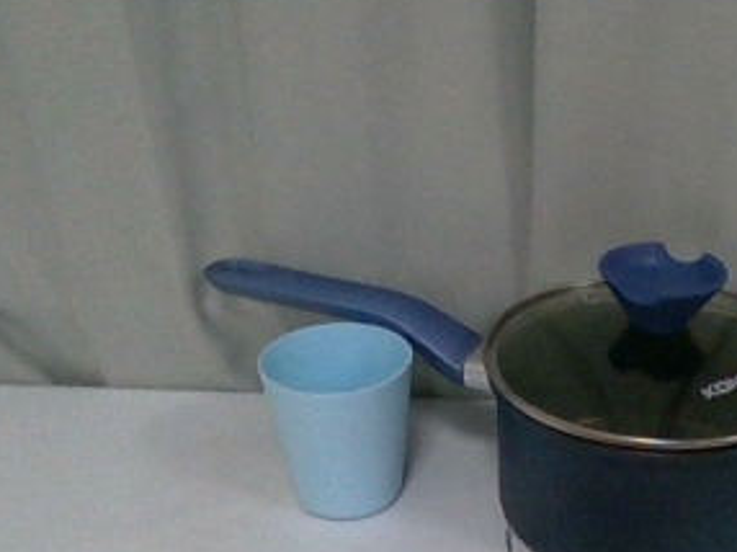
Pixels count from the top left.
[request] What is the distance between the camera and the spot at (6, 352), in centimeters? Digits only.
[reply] 68.2
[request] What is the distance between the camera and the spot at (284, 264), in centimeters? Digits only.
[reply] 60.0
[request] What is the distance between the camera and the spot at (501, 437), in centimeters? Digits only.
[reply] 50.9
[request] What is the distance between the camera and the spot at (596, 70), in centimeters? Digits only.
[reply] 51.8
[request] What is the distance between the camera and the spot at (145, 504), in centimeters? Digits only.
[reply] 57.3
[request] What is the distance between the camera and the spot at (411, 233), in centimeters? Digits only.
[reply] 58.1
